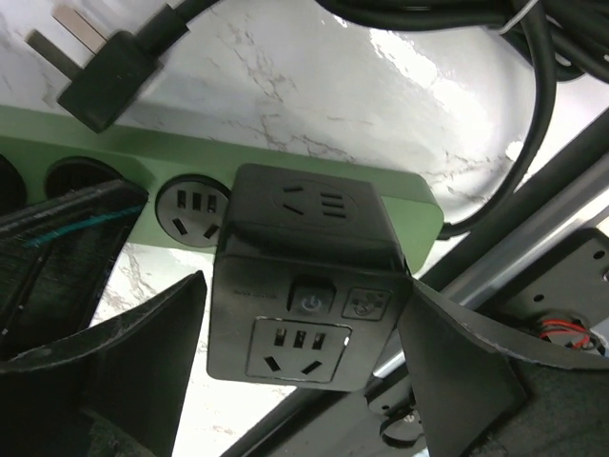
Input: Find out if the socket located at x=124, y=152 is farther than 8.1 cm from the camera
Output: yes
Input: Find the distance between the surface at x=30, y=111 and the socket located at x=124, y=152.
Output: They're about 5.3 cm apart.
Input: Of the black block-shaped plug located at x=303, y=276 and the surface at x=407, y=433, which has the smaller depth?
Output: The black block-shaped plug located at x=303, y=276, I think.
Input: How much distance separates the camera from the surface at x=419, y=95?
Output: It's about 16.6 cm away.
